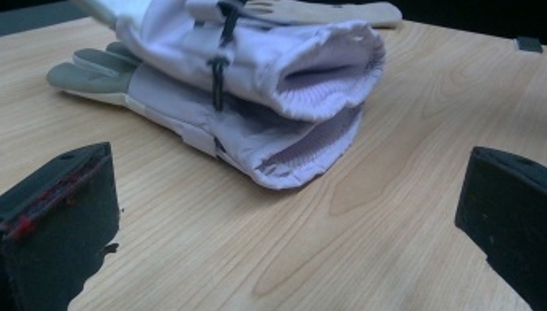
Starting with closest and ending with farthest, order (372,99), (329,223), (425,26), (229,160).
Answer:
(329,223) → (229,160) → (372,99) → (425,26)

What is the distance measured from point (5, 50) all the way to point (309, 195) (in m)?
0.40

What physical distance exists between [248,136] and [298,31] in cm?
6.6

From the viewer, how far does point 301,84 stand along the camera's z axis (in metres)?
0.20

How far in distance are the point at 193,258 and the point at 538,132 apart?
246 millimetres

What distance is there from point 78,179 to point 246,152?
0.12 metres

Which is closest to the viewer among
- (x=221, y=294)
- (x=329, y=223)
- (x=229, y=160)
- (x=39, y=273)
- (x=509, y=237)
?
(x=39, y=273)

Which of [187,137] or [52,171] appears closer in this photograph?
[52,171]

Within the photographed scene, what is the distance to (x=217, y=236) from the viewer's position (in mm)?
169

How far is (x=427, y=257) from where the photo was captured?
16.4 centimetres

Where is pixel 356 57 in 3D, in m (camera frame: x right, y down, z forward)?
(0.052, -0.062, 0.220)

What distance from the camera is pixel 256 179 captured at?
187mm

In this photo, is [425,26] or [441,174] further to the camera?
[425,26]

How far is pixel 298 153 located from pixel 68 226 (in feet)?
0.49

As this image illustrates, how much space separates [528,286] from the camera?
77mm

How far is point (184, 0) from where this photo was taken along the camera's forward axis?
22.0cm

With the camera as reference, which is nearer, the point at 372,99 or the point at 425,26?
the point at 372,99

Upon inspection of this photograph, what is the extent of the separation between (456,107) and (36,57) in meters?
0.41

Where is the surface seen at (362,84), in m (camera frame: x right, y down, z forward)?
(0.058, -0.046, 0.229)

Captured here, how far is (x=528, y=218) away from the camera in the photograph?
75 mm

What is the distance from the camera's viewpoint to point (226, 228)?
173 millimetres

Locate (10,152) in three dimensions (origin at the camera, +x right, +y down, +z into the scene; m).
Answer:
(-0.173, -0.002, 0.219)

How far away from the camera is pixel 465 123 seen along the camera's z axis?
0.854 ft
